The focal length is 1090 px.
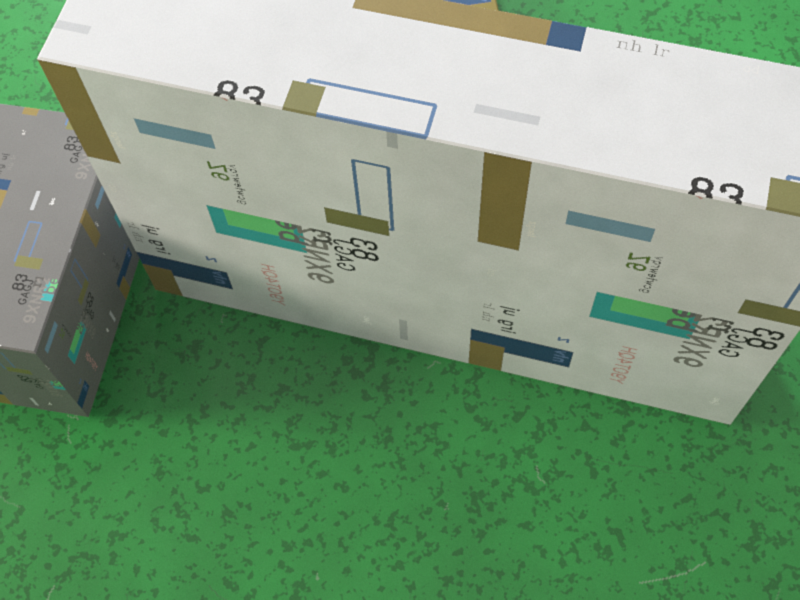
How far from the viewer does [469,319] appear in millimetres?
488

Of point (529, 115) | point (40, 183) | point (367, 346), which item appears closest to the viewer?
point (529, 115)

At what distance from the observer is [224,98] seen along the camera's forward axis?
0.380 m

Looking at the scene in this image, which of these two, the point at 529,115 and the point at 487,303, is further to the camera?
the point at 487,303

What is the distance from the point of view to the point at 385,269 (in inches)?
18.34

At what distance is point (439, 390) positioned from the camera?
20.80 inches

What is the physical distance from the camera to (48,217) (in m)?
0.484

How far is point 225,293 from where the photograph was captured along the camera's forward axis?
53.6 centimetres

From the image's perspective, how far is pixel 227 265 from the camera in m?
0.505

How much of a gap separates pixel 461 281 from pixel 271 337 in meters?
0.127

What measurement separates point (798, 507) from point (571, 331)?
0.138 meters

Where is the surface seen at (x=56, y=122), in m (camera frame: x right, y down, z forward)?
(-0.160, -0.083, 0.507)

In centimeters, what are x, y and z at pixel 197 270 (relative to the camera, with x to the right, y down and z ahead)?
(-9.7, -1.4, 52.0)

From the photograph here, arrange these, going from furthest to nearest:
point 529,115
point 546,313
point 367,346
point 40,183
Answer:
1. point 367,346
2. point 40,183
3. point 546,313
4. point 529,115

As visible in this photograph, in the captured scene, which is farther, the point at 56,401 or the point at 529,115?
the point at 56,401

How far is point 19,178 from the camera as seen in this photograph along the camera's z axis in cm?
49.4

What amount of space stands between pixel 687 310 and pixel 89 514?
0.937 ft

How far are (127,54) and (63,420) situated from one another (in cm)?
21.2

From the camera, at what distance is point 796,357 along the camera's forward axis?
0.531 metres

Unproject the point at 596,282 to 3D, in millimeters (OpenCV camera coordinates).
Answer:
(77, -7, 427)

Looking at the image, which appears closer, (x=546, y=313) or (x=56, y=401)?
(x=546, y=313)

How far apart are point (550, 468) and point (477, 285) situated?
0.107 metres

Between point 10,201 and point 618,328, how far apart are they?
0.274 metres
